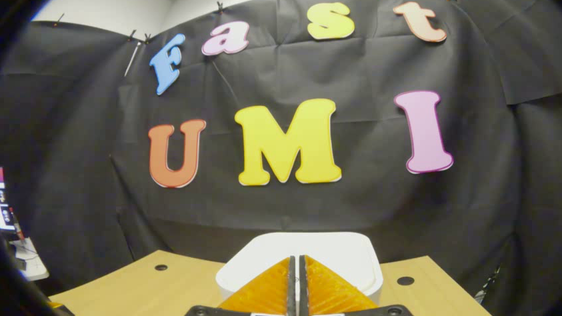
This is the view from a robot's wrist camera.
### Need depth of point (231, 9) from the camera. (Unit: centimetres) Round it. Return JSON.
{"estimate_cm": 83}

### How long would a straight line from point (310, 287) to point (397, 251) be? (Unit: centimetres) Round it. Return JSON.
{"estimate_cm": 70}

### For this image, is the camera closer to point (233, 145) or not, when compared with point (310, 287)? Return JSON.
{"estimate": false}

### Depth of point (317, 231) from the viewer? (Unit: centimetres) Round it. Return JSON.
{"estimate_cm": 67}

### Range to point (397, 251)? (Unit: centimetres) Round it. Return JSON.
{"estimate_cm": 60}

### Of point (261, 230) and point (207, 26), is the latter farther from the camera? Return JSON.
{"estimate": true}

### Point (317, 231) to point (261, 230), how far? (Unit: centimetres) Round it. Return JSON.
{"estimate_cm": 20}

